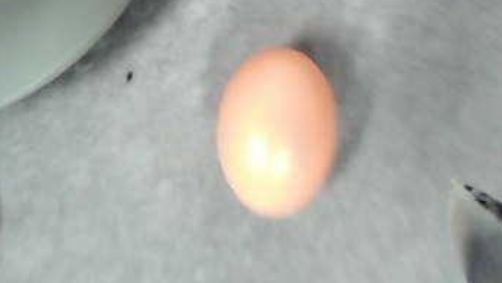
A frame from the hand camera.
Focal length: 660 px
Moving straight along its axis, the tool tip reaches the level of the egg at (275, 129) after 86 mm.
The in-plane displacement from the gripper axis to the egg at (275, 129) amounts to 12 mm right and 27 mm down.
